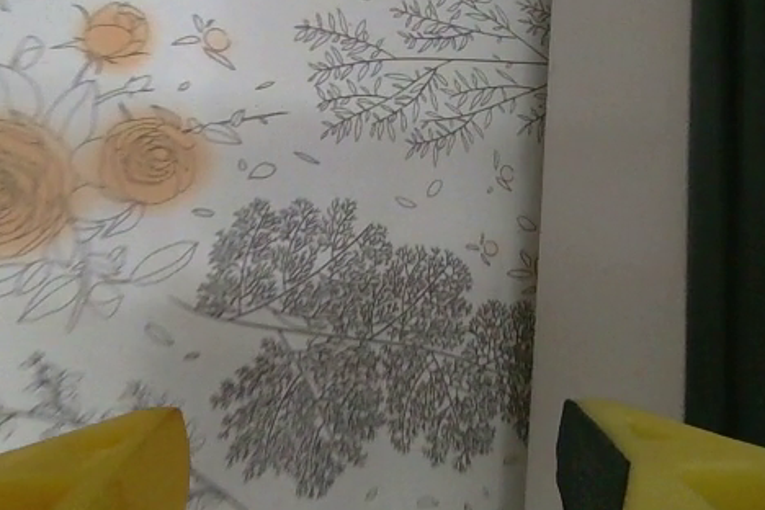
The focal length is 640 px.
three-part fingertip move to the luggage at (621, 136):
6.8 centimeters right / 1.3 centimeters up / 9.4 centimeters forward.
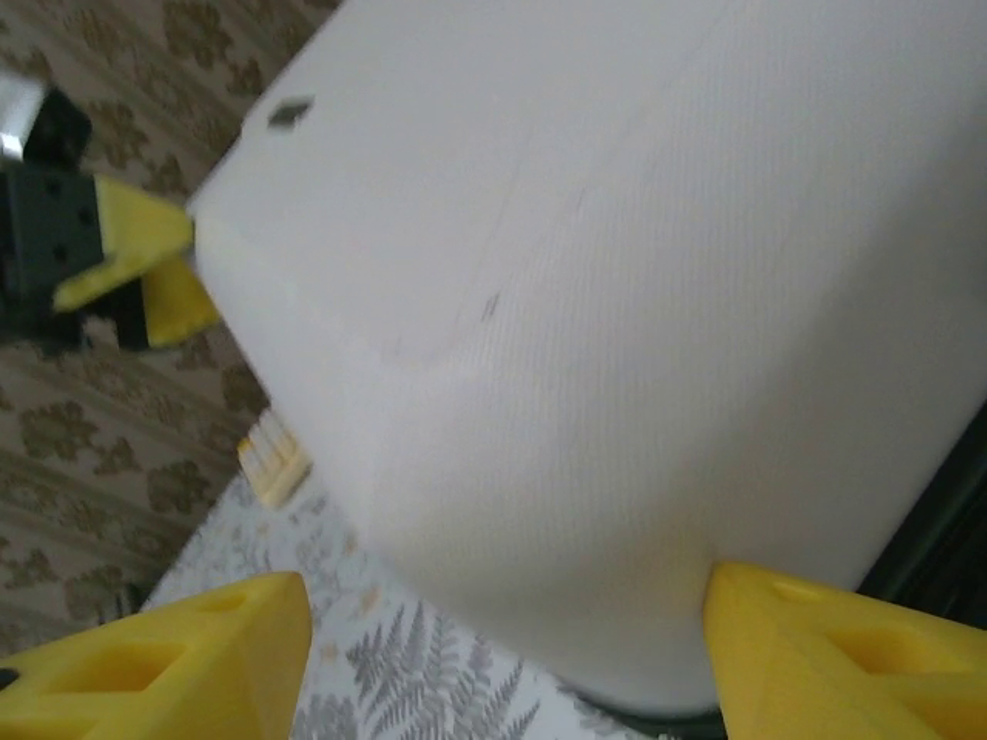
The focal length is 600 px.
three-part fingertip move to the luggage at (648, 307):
2.0 centimeters right / 4.4 centimeters up / 1.0 centimeters forward.
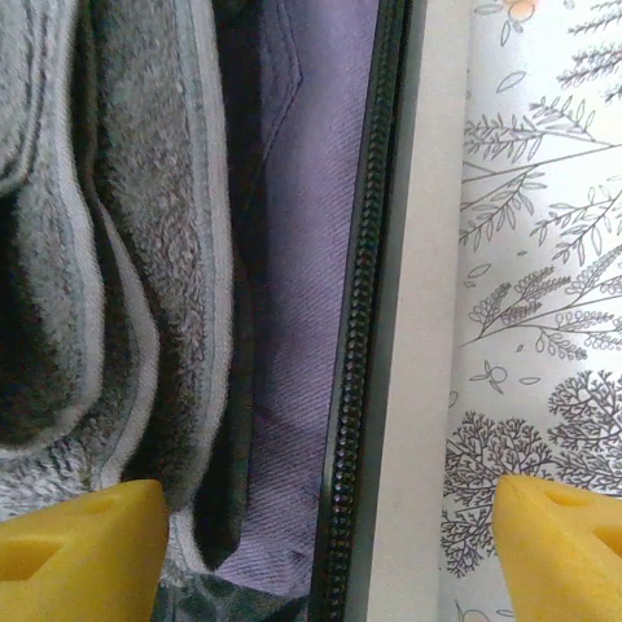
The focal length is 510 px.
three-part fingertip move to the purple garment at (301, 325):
0.7 centimeters left / 1.4 centimeters up / 4.6 centimeters forward.
